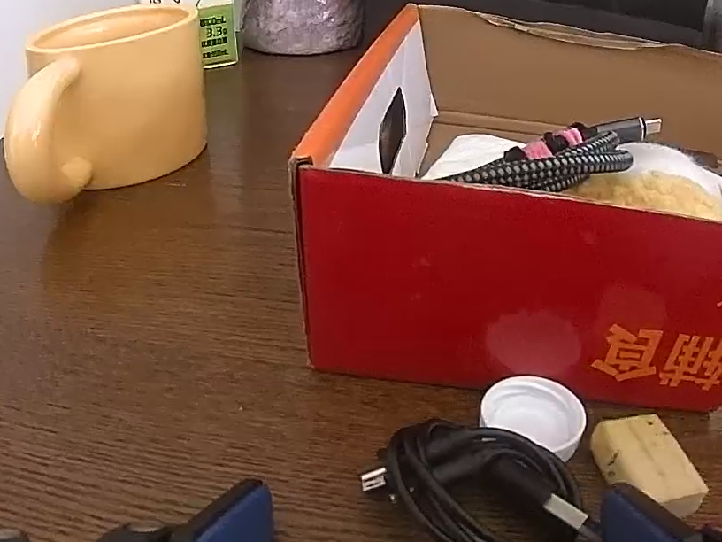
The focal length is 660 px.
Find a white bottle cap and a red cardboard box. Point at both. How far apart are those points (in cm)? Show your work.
White bottle cap: pixel (538, 409), depth ≈ 18.7 cm
Red cardboard box: pixel (430, 281), depth ≈ 17.9 cm
Difference in the image plane ≈ 4.7 cm
Depth difference = 18.7 − 17.9 = 0.8 cm
Total distance = √(difference in the image plane² + depth difference²) = √(4.7² + 0.8²) = 4.8 cm
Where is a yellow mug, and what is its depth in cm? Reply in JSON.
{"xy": [111, 105], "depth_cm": 27.3}
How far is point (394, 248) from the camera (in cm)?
17.3
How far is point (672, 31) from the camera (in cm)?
43.9
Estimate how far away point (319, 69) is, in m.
0.466
